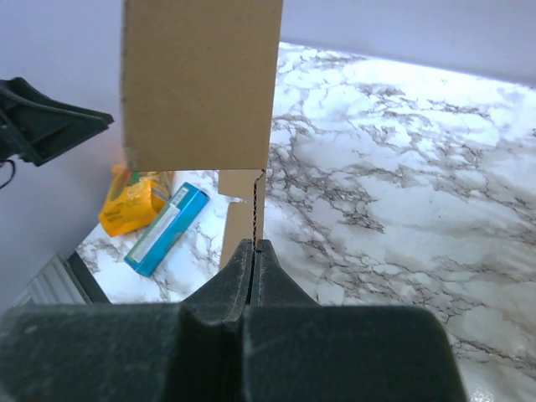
### What does the box at (185, 205) measure lengthwise? Round it. Tell me briefly.
18 cm or so.

### To grasp the box at (185, 205), what opening width is needed? Round it. Tell me briefly.
5 cm wide.

### I'd like the distance from the camera to the glossy chip bag. Round it. Tell me briefly.
Roughly 64 cm from the viewpoint.

### Distance from the box at (185, 205) to the glossy chip bag at (136, 197)? Round it. Tell me briefly.
Close to 10 cm.

